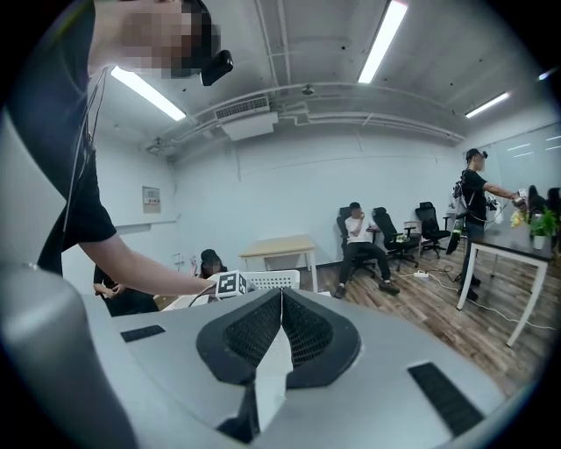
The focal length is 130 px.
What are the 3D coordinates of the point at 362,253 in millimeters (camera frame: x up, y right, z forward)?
(-464, 1252, 1859)

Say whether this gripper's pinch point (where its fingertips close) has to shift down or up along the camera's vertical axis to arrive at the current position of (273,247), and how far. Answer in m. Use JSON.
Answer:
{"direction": "down", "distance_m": 0.282}

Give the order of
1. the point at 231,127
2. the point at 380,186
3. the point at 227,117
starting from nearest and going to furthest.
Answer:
the point at 227,117, the point at 231,127, the point at 380,186

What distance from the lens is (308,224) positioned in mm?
2532

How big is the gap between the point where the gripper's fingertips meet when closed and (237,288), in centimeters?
24.7

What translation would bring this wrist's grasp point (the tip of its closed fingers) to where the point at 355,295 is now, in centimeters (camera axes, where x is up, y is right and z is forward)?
(-90.5, 98.6, 140.6)

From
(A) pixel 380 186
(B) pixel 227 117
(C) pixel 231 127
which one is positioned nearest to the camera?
(B) pixel 227 117

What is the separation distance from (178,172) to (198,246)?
76.13 inches

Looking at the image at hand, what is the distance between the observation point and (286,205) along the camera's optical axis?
2.552 meters

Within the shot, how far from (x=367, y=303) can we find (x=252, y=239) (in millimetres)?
2226

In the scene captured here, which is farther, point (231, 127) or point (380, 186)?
point (380, 186)

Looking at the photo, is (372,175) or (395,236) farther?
(372,175)

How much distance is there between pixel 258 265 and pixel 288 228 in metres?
0.967

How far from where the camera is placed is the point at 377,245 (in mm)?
2234

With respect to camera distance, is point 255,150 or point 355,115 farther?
point 255,150

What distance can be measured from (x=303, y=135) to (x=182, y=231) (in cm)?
350.8

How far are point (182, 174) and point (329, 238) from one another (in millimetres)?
3668

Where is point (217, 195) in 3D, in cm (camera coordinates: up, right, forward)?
(60.2, -137.3, 265.6)

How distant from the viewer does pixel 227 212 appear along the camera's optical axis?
266.2 cm

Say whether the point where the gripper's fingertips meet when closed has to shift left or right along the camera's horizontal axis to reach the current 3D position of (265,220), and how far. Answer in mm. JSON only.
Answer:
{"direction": "left", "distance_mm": 324}

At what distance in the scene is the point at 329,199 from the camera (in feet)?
8.055

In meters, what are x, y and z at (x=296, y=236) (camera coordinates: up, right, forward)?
(-0.233, 0.281, 2.496)

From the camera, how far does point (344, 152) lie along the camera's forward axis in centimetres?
235.6

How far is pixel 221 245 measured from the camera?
8.945 ft

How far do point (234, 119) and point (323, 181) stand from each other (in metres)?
1.962

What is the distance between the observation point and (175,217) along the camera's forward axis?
2747 millimetres

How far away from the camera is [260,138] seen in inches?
98.45
